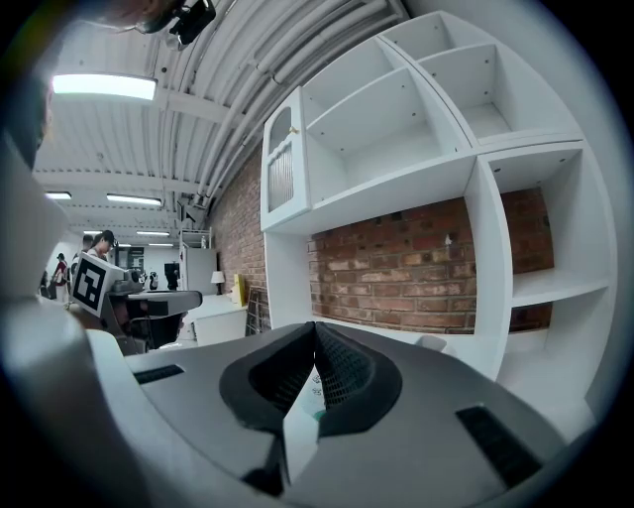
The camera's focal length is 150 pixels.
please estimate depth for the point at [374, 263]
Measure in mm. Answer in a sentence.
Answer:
Along the camera's viewing axis, the point at [374, 263] is 614 millimetres out.
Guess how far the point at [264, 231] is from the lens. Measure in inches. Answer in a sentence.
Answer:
From the viewpoint of this photo, the point at [264, 231] is 25 inches away.
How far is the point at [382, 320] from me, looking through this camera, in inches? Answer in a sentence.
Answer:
The point at [382, 320] appears at a camera distance of 23 inches.
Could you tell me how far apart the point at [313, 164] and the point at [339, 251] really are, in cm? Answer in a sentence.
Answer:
A straight line from the point at [313, 164] to the point at [339, 251] would be 42 centimetres long.
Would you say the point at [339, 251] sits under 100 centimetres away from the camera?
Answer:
Yes.
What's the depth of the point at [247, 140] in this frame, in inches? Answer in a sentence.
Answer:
Along the camera's viewing axis, the point at [247, 140] is 55 inches out.
